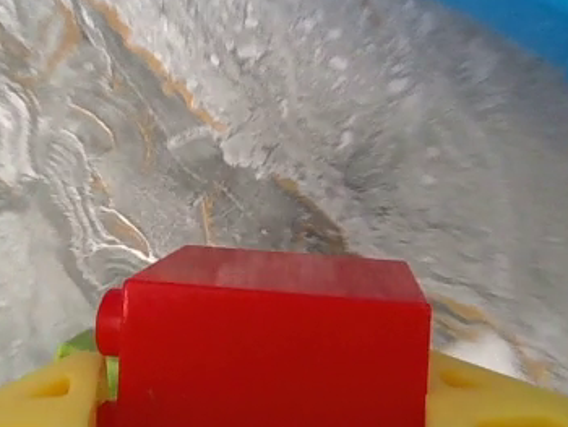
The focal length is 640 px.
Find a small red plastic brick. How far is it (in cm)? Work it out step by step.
Location: (265, 416)
Edge pixels: (120, 386), (424, 404)
Apparent size = sqrt((424 - 120)**2 + (404 - 386)**2) = 305 px
Real size ~ 3.6 cm
Distance = focal length * real size / apparent size = 640 * 3.6 / 305 = 7.6 cm
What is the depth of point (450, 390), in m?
0.077
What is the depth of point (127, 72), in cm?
16.5
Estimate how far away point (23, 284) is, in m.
0.164
